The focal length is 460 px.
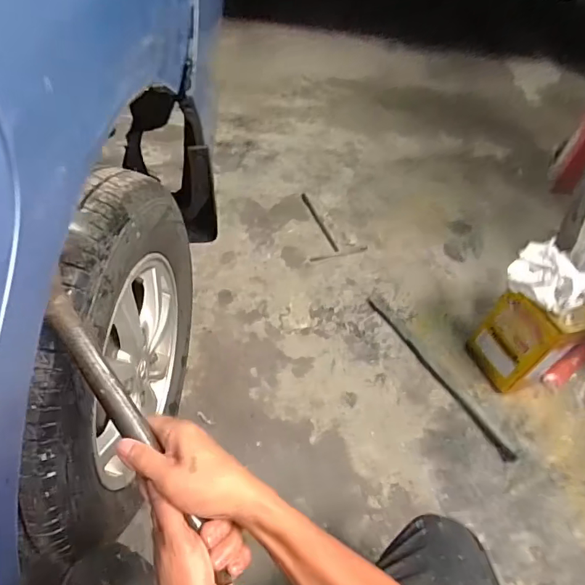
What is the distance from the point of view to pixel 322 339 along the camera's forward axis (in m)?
1.26

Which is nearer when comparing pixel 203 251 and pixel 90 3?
pixel 90 3

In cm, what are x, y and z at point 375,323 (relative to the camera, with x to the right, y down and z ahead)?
(22.8, 10.0, 132.1)

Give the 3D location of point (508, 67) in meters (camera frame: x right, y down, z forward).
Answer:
(0.901, -0.921, 2.253)

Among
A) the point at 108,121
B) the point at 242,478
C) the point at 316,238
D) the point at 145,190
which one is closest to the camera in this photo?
the point at 242,478

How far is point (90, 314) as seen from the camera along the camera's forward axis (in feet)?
1.60

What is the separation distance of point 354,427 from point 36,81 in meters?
0.95

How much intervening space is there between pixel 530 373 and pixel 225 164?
1.19 metres

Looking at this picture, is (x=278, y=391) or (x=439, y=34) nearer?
(x=278, y=391)

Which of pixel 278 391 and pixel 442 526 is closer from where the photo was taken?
pixel 442 526

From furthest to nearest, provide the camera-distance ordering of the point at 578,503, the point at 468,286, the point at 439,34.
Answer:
the point at 439,34, the point at 468,286, the point at 578,503

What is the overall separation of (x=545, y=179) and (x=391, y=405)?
1060 mm

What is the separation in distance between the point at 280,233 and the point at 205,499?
125.3cm

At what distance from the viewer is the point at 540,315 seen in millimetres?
1068

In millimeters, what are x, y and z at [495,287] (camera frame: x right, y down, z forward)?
(611, 3, 1486)

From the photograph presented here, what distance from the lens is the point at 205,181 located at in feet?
3.02

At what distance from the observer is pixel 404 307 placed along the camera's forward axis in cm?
139.9

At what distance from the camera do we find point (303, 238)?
1.55 metres

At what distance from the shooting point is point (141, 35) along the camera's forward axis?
0.50m

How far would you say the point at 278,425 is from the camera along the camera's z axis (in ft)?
3.48

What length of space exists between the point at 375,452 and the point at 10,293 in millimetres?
927

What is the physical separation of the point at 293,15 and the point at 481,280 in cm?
158.1

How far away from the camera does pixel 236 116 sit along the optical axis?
2161 mm
